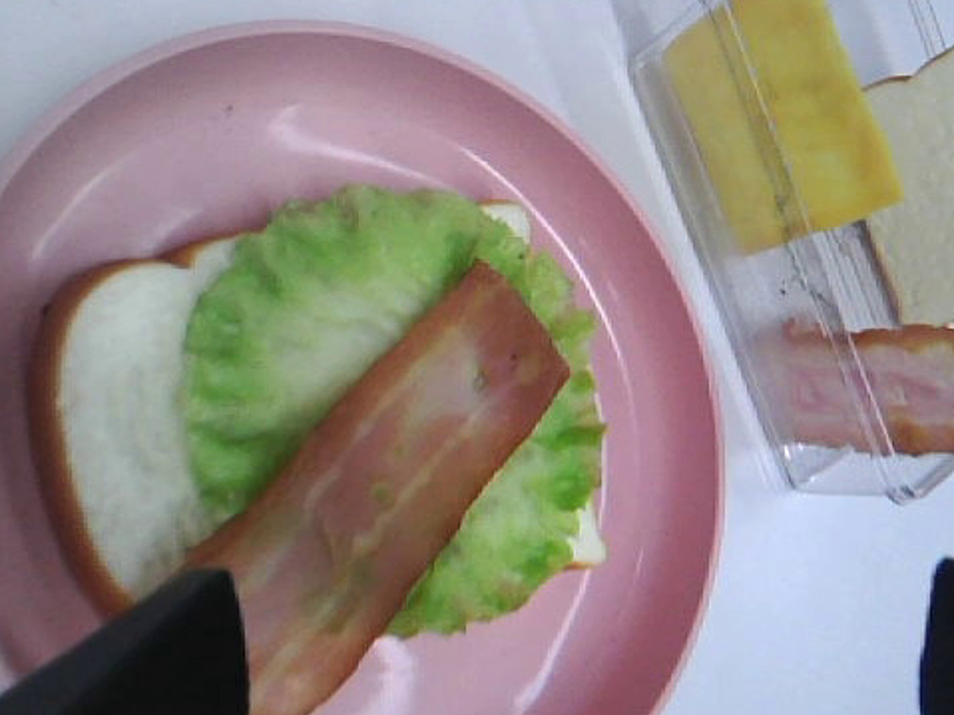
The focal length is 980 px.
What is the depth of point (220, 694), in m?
0.111
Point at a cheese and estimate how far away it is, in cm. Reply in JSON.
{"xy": [831, 140], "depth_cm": 30.6}
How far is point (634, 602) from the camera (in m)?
0.299
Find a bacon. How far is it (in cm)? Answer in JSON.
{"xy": [327, 556], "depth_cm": 21.7}
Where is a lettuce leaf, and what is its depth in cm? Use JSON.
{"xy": [321, 289], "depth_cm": 23.5}
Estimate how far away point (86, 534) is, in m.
0.201
